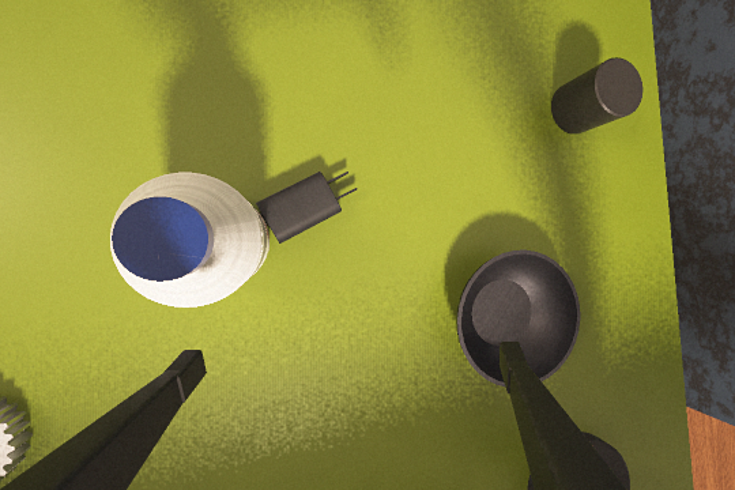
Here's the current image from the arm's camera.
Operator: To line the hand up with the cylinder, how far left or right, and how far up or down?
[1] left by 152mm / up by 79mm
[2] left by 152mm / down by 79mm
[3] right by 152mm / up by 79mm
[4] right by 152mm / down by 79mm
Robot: 3
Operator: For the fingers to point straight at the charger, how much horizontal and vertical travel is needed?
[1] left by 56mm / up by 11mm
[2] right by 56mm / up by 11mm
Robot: 1
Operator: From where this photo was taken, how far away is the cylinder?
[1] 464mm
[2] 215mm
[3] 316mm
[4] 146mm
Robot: 3
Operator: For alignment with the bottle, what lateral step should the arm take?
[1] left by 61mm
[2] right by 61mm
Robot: 1
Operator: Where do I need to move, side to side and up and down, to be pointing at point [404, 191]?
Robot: right by 11mm / up by 11mm
